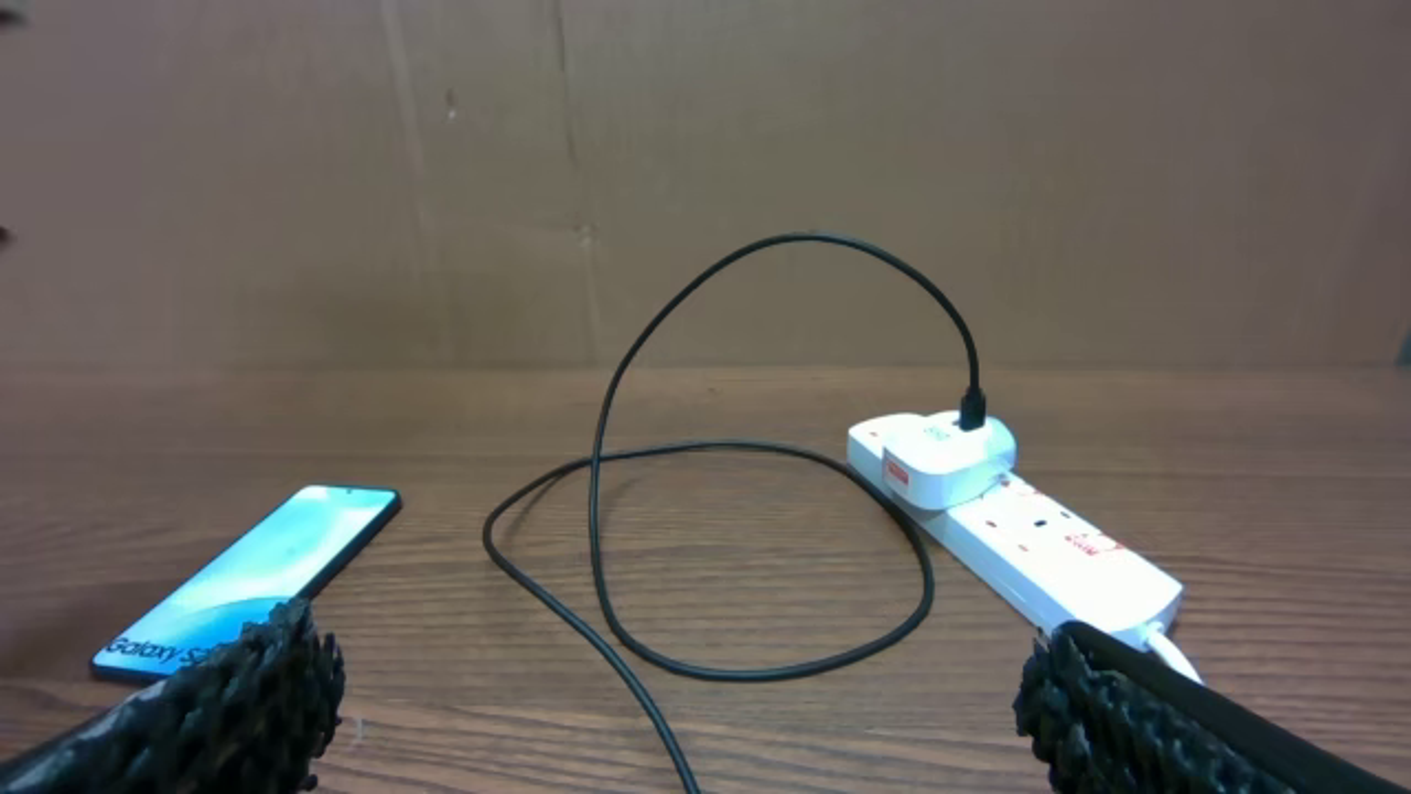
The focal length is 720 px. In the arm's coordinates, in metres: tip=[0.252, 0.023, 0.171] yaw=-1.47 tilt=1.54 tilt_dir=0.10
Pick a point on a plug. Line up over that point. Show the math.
Plug: pixel (938, 453)
Where the gripper would land: below the picture
Offset right in the picture ≈ 0.120 m
Offset up in the picture ≈ 0.258 m
Picture right, in the arm's axes = (cos(yaw), sin(yaw)) = (cos(-1.47), sin(-1.47)) = (0.101, -0.995)
Picture up, in the arm's axes = (-sin(yaw), cos(yaw)) = (0.995, 0.101)
Move = offset right × picture right + offset up × picture up = 0.120 × (0.101, -0.995) + 0.258 × (0.995, 0.101) = (0.269, -0.093) m
Target = tip + move = (0.252, 0.023) + (0.269, -0.093) = (0.521, -0.070) m
Length of the move = √(0.269² + (-0.093)²) = 0.285 m
Lined up to begin with (within 0.02 m)? 0.285 ≥ 0.02, so no
